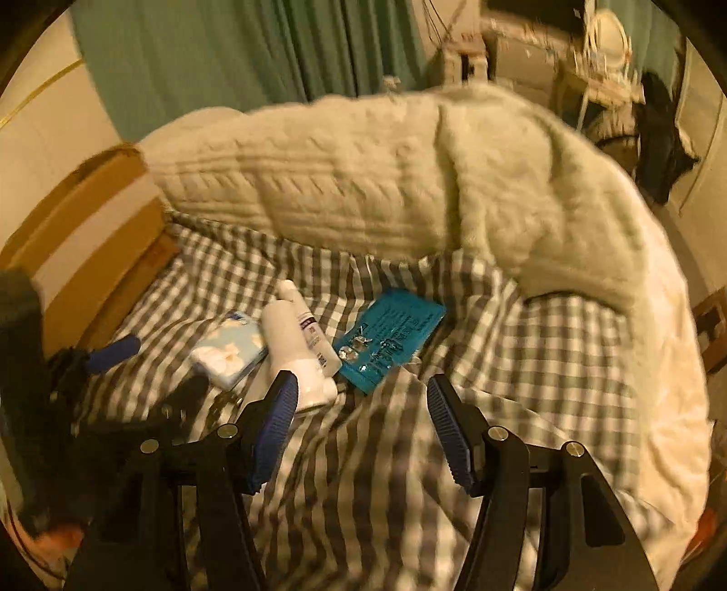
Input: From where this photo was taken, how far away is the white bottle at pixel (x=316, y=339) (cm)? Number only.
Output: 23.2
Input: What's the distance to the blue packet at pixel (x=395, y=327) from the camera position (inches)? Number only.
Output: 8.9
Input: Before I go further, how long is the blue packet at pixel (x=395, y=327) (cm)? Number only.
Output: 9.2
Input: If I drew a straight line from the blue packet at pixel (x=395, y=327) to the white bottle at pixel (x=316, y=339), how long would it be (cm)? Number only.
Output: 6.6
